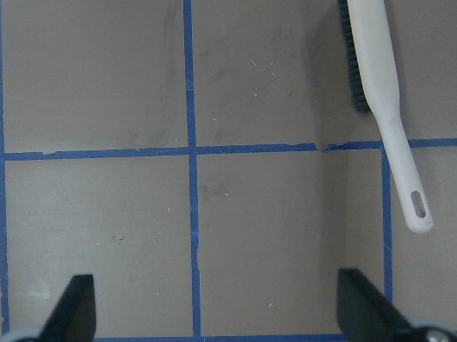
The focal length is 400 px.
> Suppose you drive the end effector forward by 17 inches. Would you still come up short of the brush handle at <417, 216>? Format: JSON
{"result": false}
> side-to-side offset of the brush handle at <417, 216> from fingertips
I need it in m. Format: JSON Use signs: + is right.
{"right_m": 0.223}
